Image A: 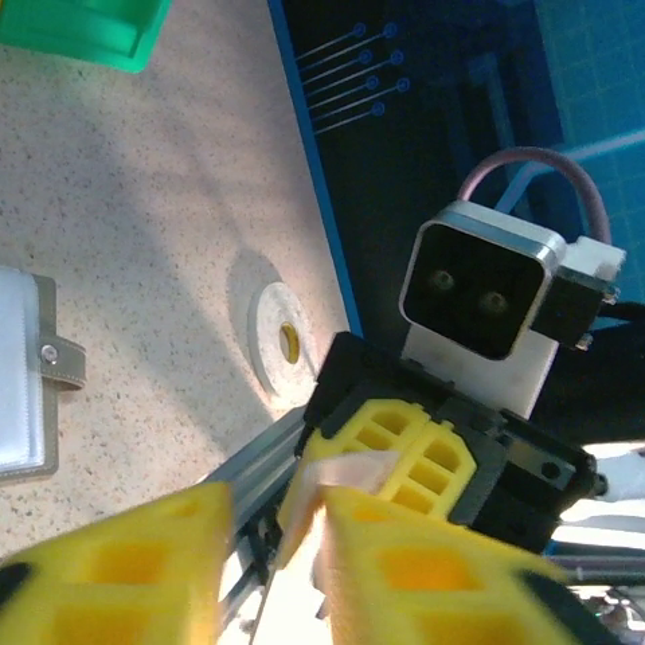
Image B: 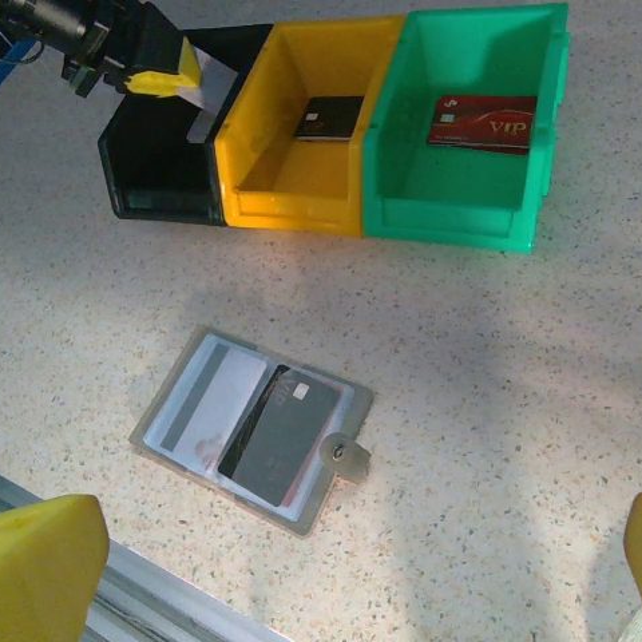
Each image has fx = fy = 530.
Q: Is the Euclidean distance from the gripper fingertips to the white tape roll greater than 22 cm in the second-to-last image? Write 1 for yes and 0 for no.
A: 1
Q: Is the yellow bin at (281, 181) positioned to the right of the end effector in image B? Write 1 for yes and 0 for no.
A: 0
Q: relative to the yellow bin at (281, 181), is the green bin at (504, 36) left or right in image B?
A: right
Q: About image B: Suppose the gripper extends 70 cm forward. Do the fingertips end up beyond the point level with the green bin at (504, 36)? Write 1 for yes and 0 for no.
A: 1
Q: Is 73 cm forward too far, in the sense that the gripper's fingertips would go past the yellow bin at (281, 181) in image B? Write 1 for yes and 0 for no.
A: 1
